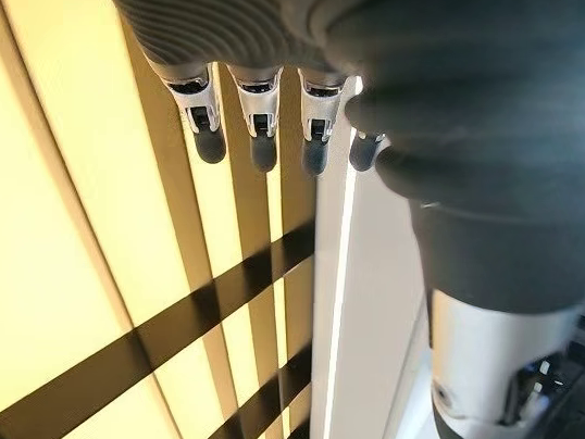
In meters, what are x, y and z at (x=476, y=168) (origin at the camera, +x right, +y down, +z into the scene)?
(0.035, -0.009, 0.066)

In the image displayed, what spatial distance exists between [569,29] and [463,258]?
0.045 m

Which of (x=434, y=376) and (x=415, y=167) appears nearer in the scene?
(x=415, y=167)

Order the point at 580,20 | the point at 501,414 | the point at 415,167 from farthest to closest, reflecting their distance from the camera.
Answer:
the point at 501,414, the point at 415,167, the point at 580,20

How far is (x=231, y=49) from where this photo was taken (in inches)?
3.50

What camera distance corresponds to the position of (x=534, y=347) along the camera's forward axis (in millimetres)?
84

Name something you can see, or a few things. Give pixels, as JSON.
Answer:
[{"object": "amber window panes", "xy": [45, 228]}]

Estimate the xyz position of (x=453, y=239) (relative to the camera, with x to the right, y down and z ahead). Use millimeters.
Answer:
(36, 5, 77)

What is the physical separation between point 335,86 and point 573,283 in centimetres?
10.9

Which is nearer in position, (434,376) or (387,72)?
(387,72)

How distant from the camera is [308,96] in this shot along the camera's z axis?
158 mm

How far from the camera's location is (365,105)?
0.073 metres

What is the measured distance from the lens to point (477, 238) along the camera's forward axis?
7.4cm

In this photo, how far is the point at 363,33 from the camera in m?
0.063

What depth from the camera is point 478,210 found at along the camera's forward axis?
0.070 metres

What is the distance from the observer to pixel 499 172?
65 millimetres

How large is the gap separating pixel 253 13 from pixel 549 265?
0.270ft
